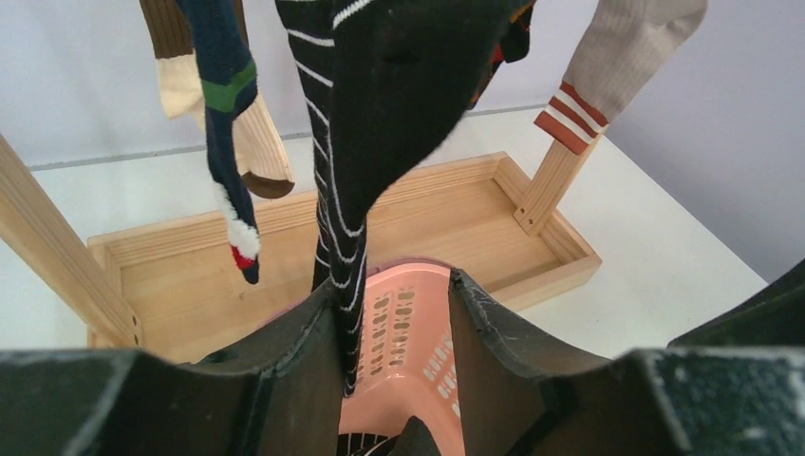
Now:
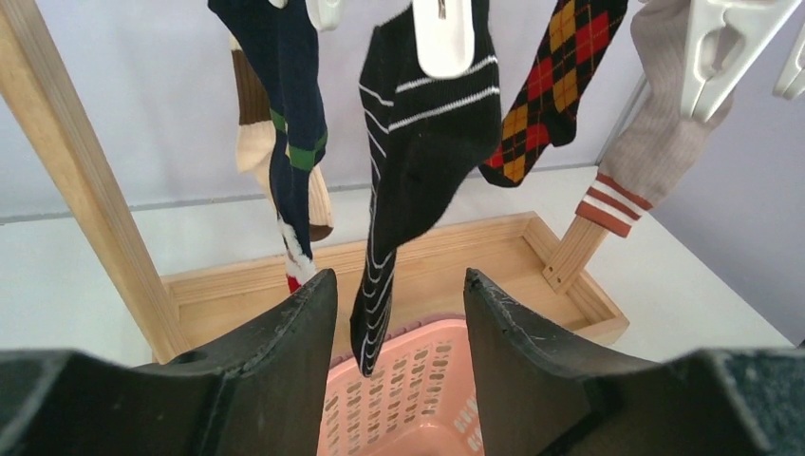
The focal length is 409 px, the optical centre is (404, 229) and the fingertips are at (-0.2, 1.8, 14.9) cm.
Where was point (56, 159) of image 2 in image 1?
out of view
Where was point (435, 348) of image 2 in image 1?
[396, 295]
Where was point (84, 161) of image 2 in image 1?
out of view
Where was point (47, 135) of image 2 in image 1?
out of view
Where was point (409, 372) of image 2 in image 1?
[370, 323]
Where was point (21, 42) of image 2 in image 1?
out of view
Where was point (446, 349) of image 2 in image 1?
[409, 295]
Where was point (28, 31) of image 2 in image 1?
out of view
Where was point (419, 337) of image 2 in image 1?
[377, 284]
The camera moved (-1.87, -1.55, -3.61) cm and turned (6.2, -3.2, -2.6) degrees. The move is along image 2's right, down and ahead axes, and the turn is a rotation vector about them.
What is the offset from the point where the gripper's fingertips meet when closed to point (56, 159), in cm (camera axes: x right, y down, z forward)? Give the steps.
Same point in image 1: out of view, so can't triangulate
Depth by eye ~ 21.7 cm
Right of the camera ~ -18.7 cm
Down from the camera ~ -3.8 cm
From the fingertips = (right, down, depth) - fingertips = (-18.7, -3.8, 21.7) - (-0.2, 1.8, 14.9) = (-18.5, -5.6, 6.8) cm
Would the fingertips close on that exact spot? no
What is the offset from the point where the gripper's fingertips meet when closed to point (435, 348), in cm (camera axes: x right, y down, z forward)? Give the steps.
Same point in image 1: (396, 295)
Lens distortion: small
With the camera's turn undone = (396, 295) rotated by (-6.2, 3.2, 2.6) degrees = (415, 342)
Disparity in x = 415 - 435 = -20 px
Pixels from centre = 415 - 404 = 11 px
Depth = (focal length * move right - pixels from centre * move ahead) / disparity = (409 * (-1.87) - 11 * (-3.61)) / (-20) = (-764.83 - (-39.71)) / (-20) = -725.12 / (-20) = 36.3 cm
Right of the camera = (x - centre x) * depth / focal length = (435 - 404) * 36.3 / 409 = 2.8 cm
Down from the camera = (y - centre y) * depth / focal length = (348 - 229) * 36.3 / 409 = 10.6 cm
From the fingertips = (right, down, depth) - fingertips = (2.8, 10.6, 36.3) - (-0.2, 1.8, 14.9) = (3.0, 8.8, 21.4) cm
Would the fingertips close on that exact spot? no
